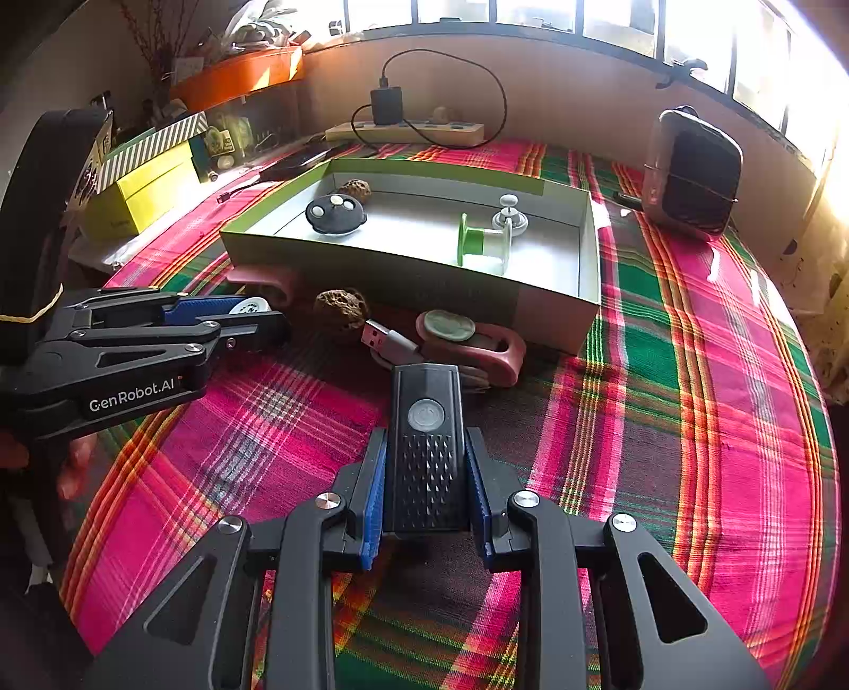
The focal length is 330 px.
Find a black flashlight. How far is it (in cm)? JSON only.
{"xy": [426, 446], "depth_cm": 10.6}
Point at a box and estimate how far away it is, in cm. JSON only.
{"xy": [552, 313], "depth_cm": 14.0}
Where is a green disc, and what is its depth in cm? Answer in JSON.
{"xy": [448, 326], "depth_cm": 13.9}
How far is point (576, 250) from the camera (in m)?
0.212
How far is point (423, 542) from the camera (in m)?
0.104
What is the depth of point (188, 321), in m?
0.141
